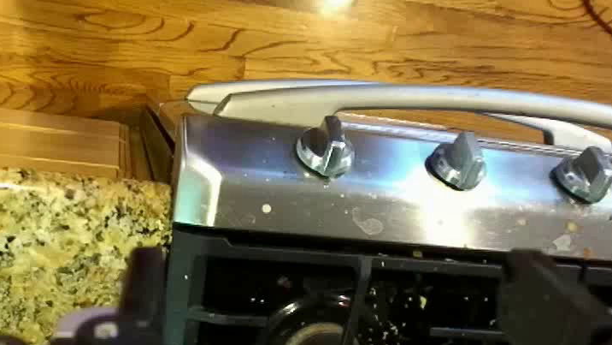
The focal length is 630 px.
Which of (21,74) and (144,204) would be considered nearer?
(144,204)

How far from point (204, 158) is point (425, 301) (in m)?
0.252

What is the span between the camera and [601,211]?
2.046ft

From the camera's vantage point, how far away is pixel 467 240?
1.926 feet

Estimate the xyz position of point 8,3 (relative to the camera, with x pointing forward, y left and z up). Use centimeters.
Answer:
(119.8, 58.5, 33.4)

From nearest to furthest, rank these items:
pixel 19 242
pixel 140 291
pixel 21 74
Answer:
pixel 140 291 → pixel 19 242 → pixel 21 74

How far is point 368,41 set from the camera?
4.706 ft

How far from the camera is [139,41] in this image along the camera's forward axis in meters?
1.287

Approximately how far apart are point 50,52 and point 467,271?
3.223 ft

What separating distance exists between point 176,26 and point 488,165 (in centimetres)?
87.0

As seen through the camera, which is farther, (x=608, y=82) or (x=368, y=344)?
(x=608, y=82)

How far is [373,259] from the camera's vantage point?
0.564 metres

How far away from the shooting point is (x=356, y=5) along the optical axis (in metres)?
1.412

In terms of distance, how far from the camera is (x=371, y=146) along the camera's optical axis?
0.587 metres

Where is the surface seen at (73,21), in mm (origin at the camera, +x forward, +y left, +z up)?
(1241, 469, 305)

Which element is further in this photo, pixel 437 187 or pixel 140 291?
pixel 437 187

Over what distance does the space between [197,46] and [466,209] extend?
2.889ft

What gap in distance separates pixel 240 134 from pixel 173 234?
108 mm

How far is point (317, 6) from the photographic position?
1386mm

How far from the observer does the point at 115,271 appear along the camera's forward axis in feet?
1.681

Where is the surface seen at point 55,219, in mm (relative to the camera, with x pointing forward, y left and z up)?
(489, 204, -38)

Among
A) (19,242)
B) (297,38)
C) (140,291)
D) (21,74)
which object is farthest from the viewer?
(297,38)

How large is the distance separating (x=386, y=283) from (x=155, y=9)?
906 millimetres
